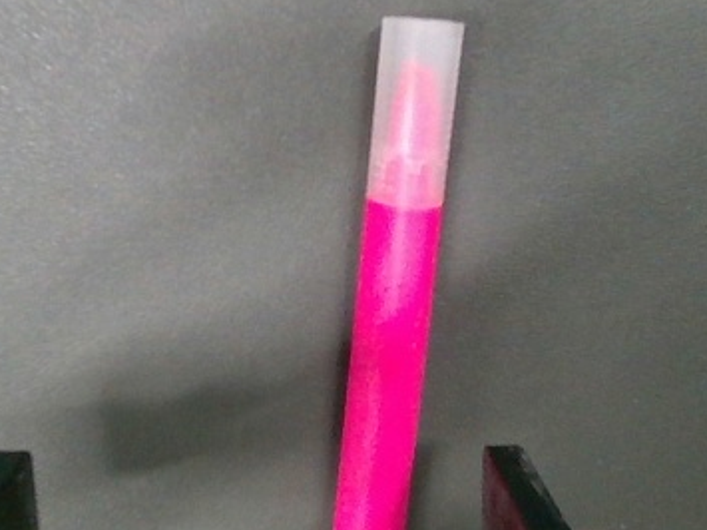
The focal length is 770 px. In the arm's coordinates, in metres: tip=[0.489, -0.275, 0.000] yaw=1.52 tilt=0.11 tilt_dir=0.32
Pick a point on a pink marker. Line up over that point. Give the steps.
Pink marker: at (417, 74)
Going straight down, the gripper lands at: (263, 475)
Error right in the image ≈ 0.034 m
Error up in the image ≈ 0.089 m
Image right, in the arm's axes = (cos(yaw), sin(yaw)) = (cos(1.52), sin(1.52)) = (0.051, 0.999)
Image up, in the arm's axes = (-sin(yaw), cos(yaw)) = (-0.999, 0.051)
Move = error right · image right + error up · image up = 0.034 · (0.051, 0.999) + 0.089 · (-0.999, 0.051) = (-0.087, 0.039) m
New position = tip + move = (0.489, -0.275) + (-0.087, 0.039) = (0.402, -0.236) m
Distance to move = √((-0.087)² + 0.039²) = 0.095 m
Lined up before moving (within 0.02 m)? 0.095 ≥ 0.02, so no
